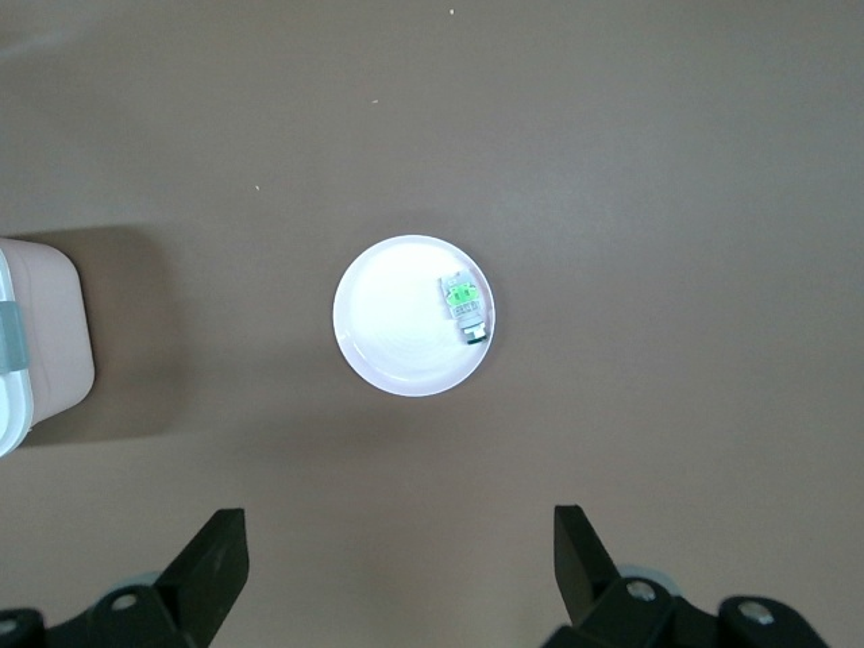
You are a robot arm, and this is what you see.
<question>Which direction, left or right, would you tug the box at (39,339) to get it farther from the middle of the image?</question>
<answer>Left.</answer>
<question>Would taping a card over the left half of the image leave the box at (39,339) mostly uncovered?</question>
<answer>No.</answer>
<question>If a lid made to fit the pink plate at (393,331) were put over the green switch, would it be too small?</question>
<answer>No.</answer>
